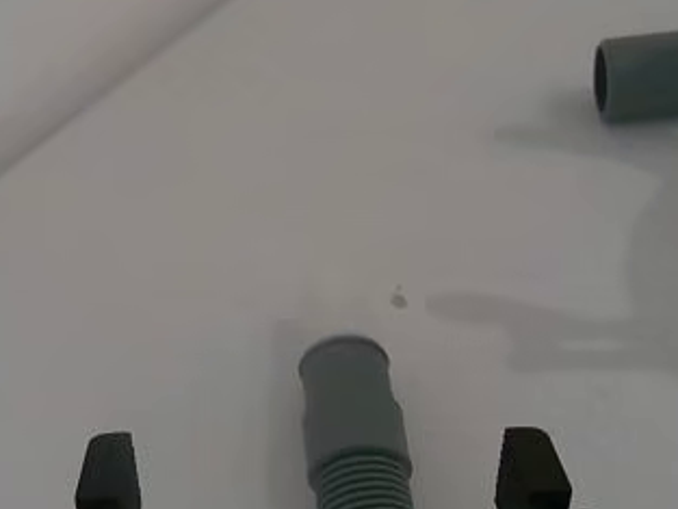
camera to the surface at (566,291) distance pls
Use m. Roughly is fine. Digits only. 0.28
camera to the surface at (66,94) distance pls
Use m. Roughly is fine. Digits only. 0.36
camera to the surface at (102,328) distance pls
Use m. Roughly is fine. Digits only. 0.26
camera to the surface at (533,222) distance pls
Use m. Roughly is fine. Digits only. 0.30
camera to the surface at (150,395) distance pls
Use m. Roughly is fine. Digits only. 0.24
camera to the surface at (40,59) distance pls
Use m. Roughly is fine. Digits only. 0.36
